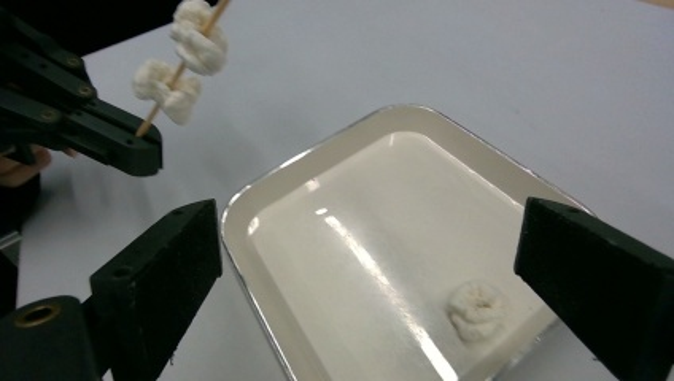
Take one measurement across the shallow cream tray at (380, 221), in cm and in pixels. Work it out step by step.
Physical size ≈ 15.1 cm
Opposite edges: (267, 331), (549, 184)
Size in the image = √((549 - 267)² + (331 - 184)²) = 318 px
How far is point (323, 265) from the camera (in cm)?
18.1
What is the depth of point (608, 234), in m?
0.070
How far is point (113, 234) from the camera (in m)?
0.224
